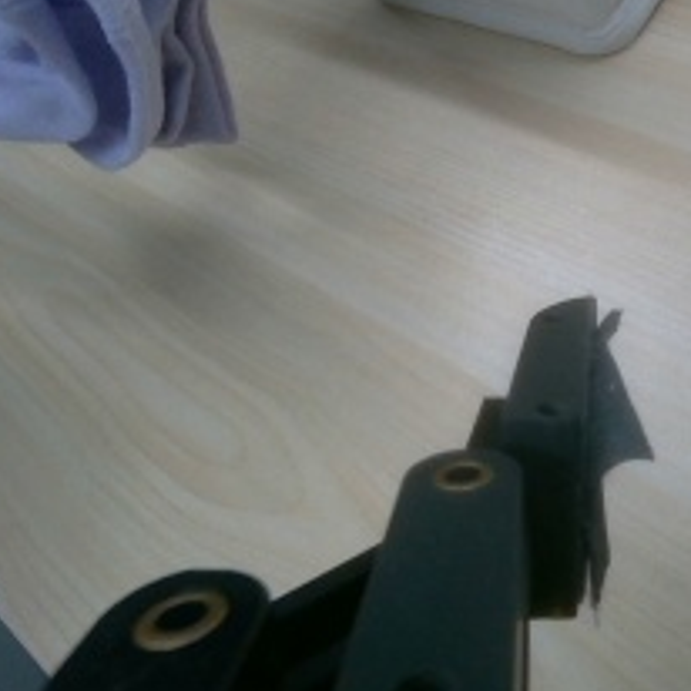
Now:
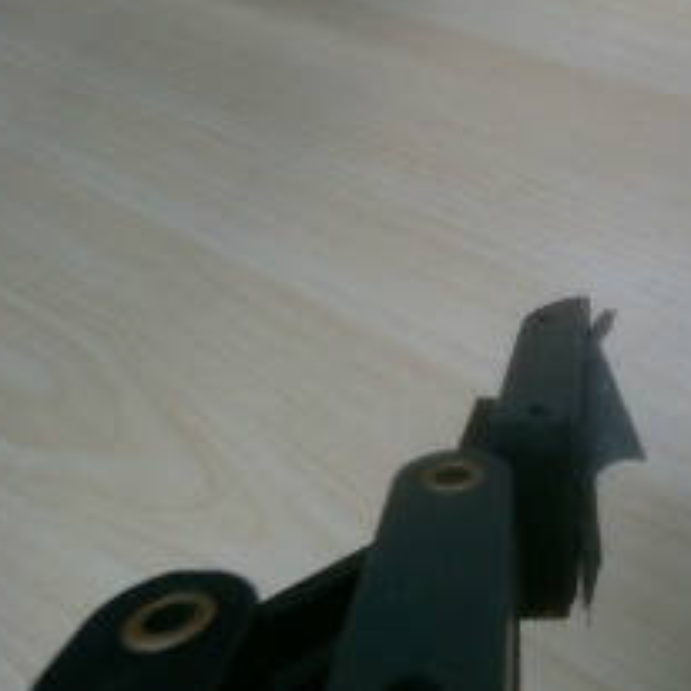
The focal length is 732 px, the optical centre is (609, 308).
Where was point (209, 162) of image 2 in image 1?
[381, 241]
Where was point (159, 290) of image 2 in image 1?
[335, 361]
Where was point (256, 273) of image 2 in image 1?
[428, 352]
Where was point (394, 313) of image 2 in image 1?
hidden
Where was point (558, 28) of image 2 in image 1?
out of view
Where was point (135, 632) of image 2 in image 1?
on the gripper
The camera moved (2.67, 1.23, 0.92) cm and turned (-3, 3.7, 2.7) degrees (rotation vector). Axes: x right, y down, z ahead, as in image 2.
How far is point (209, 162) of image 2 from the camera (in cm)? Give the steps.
Match in image 1: (381, 241)
Lens distortion: small
Without the rotation = (381, 241) rotated by (3, -3.7, -2.7) degrees = (323, 212)
Disparity in x = 323 − 209 = 114 px
Pixels from centre = 323 − 609 = -286 px
Depth = (focal length × move right − pixels from centre × move ahead) ÷ disparity = (732 × 2.67 − (-286) × 0.92) ÷ 114 = (1954.44 − (-263.12)) ÷ 114 = 2217.56 ÷ 114 = 19.5 cm
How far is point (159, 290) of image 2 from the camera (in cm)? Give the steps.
Match in image 1: (335, 361)
Lens distortion: small
Without the rotation = (335, 361) rotated by (3, -3.7, -2.7) degrees = (283, 338)
Disparity in x = 283 − 159 = 124 px
Pixels from centre = 283 − 609 = -326 px
Depth = (focal length × move right − pixels from centre × move ahead) ÷ disparity = (732 × 2.67 − (-326) × 0.92) ÷ 124 = (1954.44 − (-299.92)) ÷ 124 = 2254.36 ÷ 124 = 18.2 cm
